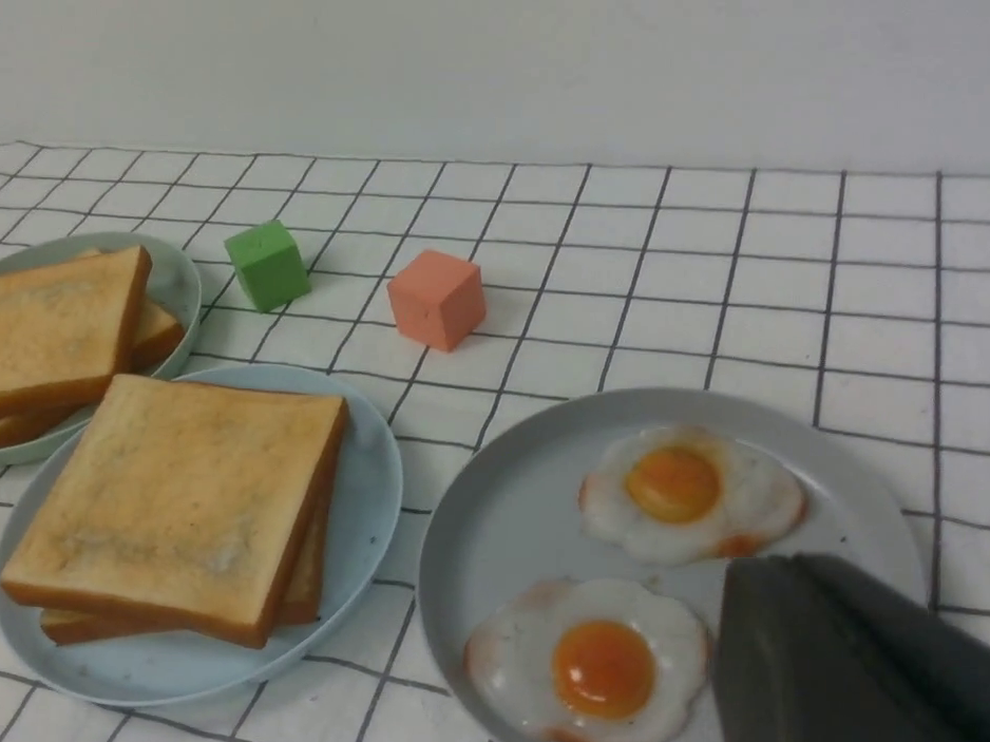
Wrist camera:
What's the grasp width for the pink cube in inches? 2.2
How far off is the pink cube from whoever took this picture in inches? 19.1
